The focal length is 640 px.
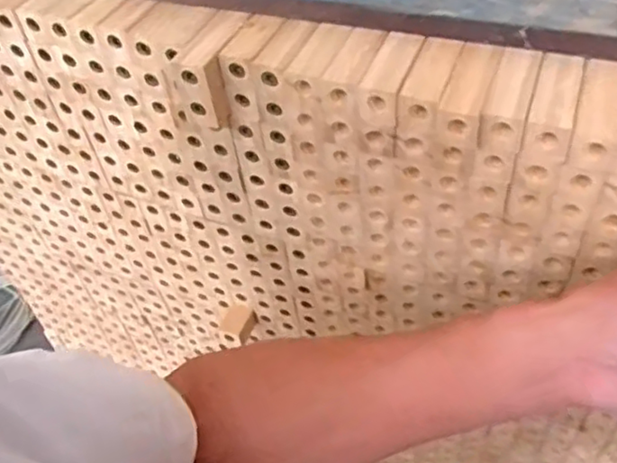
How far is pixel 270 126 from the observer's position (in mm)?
441

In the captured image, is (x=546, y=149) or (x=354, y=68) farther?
(x=354, y=68)

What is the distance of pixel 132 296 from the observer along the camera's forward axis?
2.542ft

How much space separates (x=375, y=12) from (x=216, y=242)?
26.8 centimetres

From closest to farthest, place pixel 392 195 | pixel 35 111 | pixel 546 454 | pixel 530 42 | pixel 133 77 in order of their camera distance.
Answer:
pixel 530 42 → pixel 392 195 → pixel 133 77 → pixel 35 111 → pixel 546 454

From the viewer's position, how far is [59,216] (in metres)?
0.705

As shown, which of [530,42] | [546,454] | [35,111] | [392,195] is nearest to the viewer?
[530,42]

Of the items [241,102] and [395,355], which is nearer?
[395,355]

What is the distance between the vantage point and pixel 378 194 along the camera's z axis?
435 millimetres

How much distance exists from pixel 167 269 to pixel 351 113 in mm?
352

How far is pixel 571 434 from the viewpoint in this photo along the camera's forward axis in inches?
22.36

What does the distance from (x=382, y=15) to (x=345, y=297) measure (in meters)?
0.247

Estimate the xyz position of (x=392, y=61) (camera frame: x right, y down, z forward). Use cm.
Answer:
(5.1, -10.4, 38.4)

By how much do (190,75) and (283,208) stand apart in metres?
0.131

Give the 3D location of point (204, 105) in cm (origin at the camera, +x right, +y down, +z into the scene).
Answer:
(-7.0, -8.6, 43.8)

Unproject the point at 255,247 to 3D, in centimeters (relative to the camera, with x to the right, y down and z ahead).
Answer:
(-4.5, 1.3, 56.3)

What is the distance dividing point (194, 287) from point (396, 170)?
13.36 inches

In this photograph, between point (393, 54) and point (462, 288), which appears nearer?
point (393, 54)

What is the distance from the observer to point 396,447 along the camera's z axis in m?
0.376

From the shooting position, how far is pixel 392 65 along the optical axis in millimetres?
380

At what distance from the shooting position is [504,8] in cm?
38.7

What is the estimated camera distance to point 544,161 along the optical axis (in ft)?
1.152

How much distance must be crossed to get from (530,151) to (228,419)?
0.229 metres
